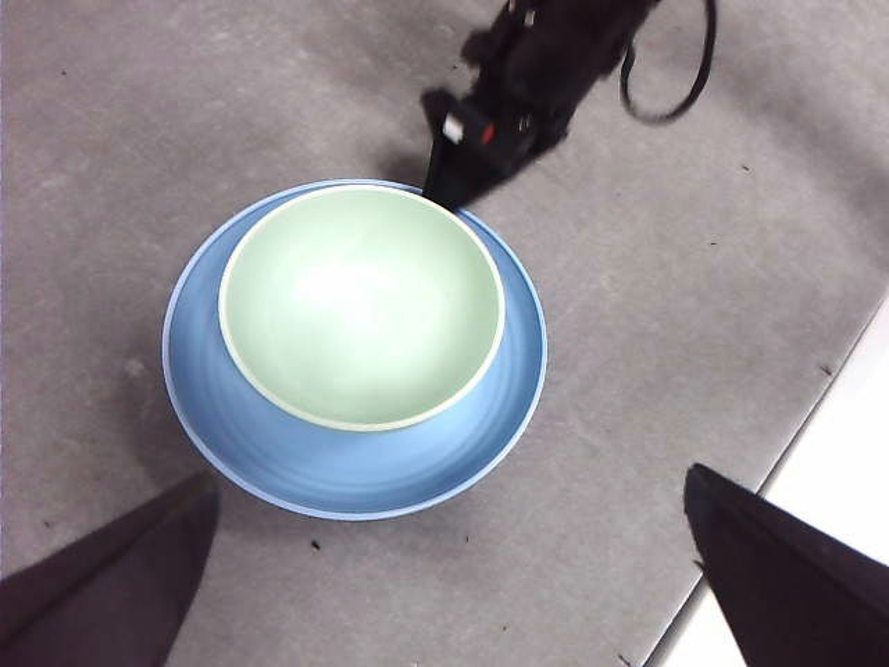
<question>For alignment with the bowl at (x=360, y=305), what lateral step should the arm take, in inches? Tell me briefly.</question>
<answer>2.1 inches to the left or so.</answer>
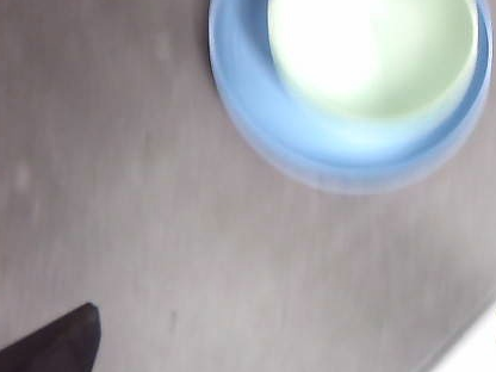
<question>For alignment with the plate at (x=258, y=101), what lateral step should the arm take, in inches? Tell me briefly.</question>
<answer>1.2 inches to the left or so.</answer>
